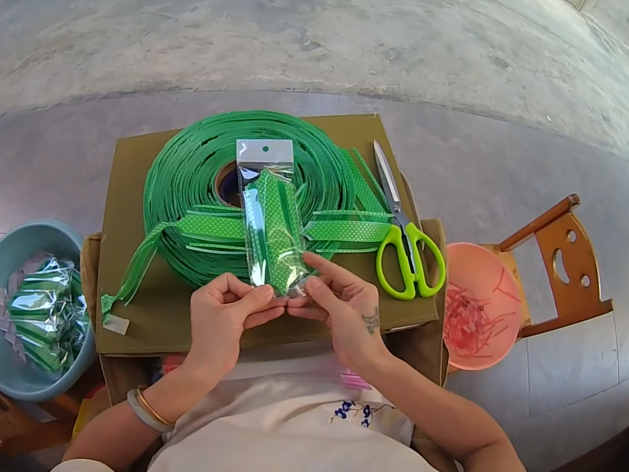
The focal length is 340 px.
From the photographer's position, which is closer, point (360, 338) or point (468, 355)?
point (360, 338)

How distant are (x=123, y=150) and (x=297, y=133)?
0.283 metres

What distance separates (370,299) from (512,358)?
33.34 inches

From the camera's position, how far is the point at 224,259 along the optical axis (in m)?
0.372

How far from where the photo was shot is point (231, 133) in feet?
1.480

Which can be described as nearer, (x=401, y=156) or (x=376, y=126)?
(x=376, y=126)

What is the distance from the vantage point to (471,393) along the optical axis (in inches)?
33.28

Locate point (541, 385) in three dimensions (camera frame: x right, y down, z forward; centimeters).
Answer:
(76.2, 48.1, 87.1)

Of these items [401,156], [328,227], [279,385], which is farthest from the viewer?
[401,156]

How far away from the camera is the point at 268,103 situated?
1.179 meters

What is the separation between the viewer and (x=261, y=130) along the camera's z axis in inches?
18.03

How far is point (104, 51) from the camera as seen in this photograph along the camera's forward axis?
49.06 inches

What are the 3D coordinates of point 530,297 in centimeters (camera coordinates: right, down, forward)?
(75.6, 20.4, 100.6)

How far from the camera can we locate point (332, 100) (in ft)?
3.975

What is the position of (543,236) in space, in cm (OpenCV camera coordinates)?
(49.2, -0.2, 61.5)

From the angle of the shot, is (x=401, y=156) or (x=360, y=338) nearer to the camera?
(x=360, y=338)

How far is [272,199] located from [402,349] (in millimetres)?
288

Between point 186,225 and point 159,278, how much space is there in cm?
13.5

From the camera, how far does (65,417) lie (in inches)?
18.58

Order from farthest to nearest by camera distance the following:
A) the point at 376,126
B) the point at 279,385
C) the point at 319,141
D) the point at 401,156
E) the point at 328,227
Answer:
the point at 401,156
the point at 376,126
the point at 319,141
the point at 328,227
the point at 279,385

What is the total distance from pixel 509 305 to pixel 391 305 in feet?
1.207

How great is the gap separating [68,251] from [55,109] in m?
0.959

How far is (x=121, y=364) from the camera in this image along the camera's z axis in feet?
1.266
